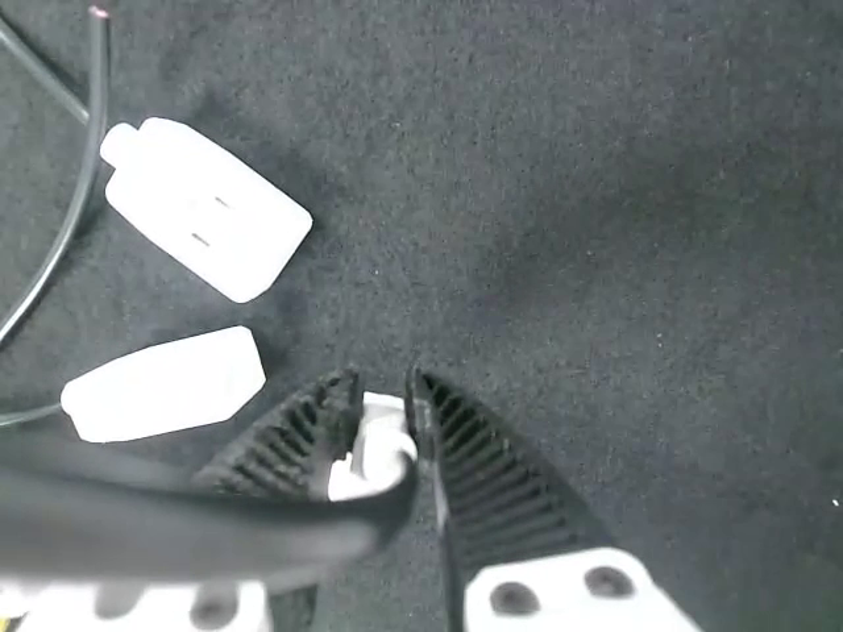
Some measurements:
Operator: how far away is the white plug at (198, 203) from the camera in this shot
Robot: 16.2cm
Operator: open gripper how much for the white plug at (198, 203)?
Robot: 3.2cm
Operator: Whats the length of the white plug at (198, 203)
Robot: 6.1cm
